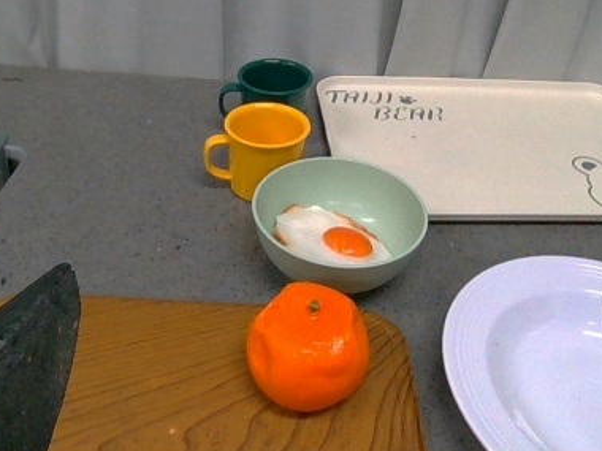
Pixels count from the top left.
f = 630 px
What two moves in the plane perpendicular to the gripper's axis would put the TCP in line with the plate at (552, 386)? Go 0.170 metres to the right and 0.263 metres down.
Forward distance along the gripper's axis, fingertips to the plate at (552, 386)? 0.209 metres more.
